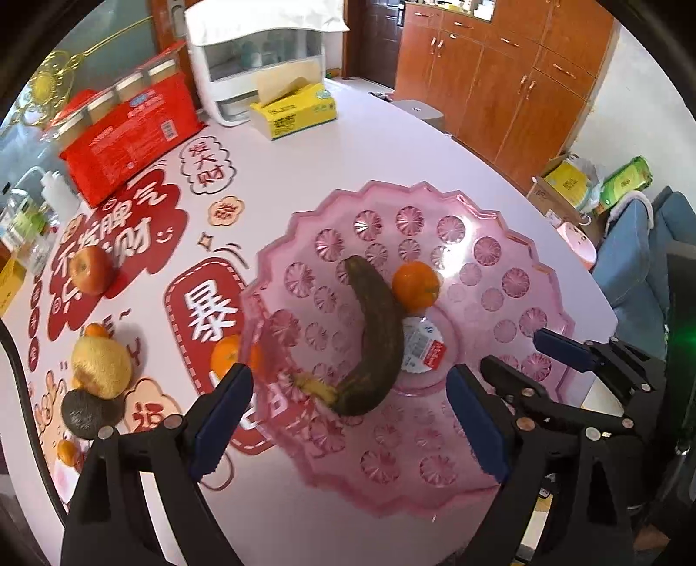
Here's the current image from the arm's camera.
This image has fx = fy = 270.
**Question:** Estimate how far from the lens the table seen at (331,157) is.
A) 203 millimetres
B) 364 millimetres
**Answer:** B

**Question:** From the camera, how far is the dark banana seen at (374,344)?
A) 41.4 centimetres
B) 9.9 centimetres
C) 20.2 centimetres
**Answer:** C

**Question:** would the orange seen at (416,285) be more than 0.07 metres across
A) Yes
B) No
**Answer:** B

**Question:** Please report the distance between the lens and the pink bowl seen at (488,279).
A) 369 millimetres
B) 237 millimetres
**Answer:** B

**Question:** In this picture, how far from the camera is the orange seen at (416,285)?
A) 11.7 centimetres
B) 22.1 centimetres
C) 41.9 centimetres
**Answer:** B

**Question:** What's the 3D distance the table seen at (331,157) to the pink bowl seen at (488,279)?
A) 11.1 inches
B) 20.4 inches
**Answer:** A

